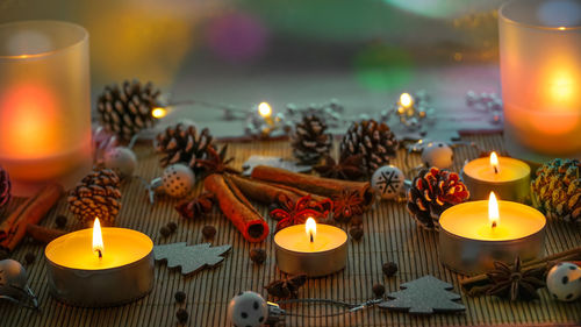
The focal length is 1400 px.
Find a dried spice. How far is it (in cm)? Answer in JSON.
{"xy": [299, 211], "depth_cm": 58.2}
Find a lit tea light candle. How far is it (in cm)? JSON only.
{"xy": [100, 267], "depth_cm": 53.8}
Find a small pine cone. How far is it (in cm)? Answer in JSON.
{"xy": [127, 108], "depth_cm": 68.7}
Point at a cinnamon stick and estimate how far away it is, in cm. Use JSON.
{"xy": [313, 183], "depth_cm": 61.6}
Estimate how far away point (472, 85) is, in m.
0.763
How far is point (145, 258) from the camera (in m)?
0.535
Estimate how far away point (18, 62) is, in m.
0.606
